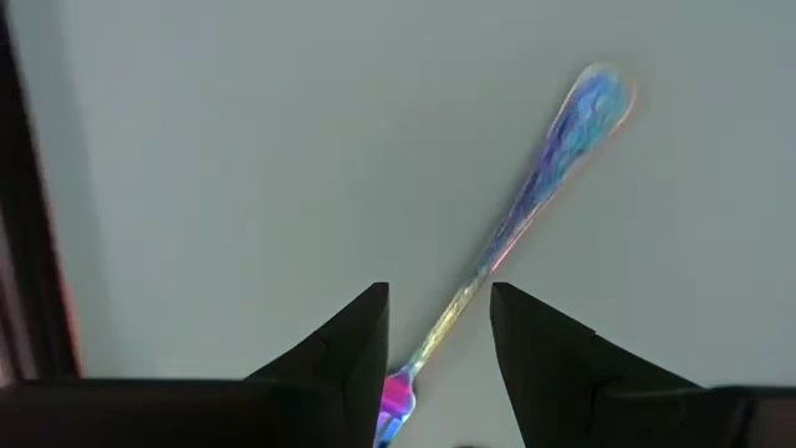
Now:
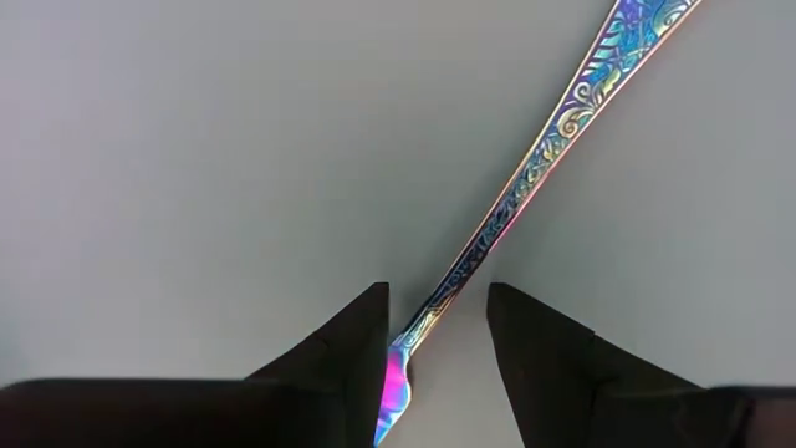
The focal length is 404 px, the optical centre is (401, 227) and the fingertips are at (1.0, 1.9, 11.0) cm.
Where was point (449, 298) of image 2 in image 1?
[450, 322]
